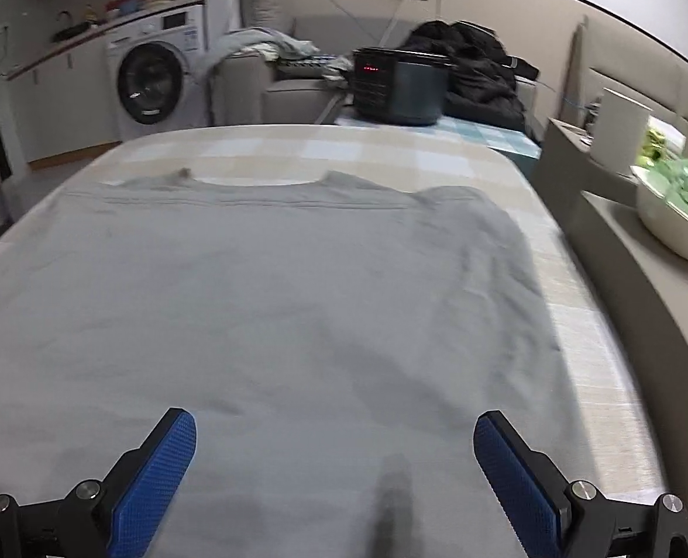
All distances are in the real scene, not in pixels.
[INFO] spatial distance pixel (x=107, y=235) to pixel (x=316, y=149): 0.293 m
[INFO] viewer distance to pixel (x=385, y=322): 0.218 m
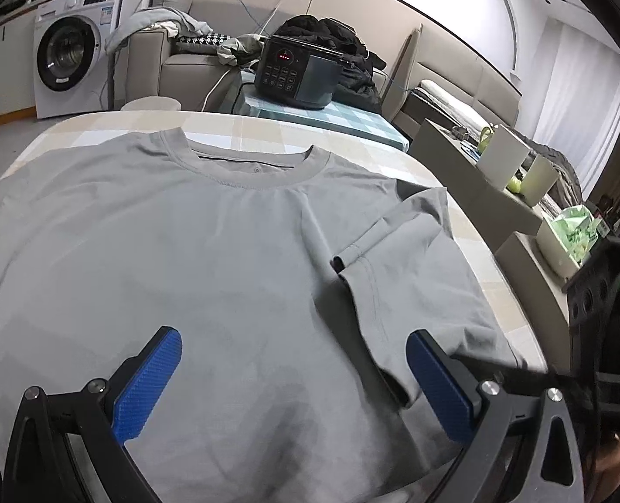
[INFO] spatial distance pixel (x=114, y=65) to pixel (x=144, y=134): 1.614 m
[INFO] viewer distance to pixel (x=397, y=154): 0.527 m
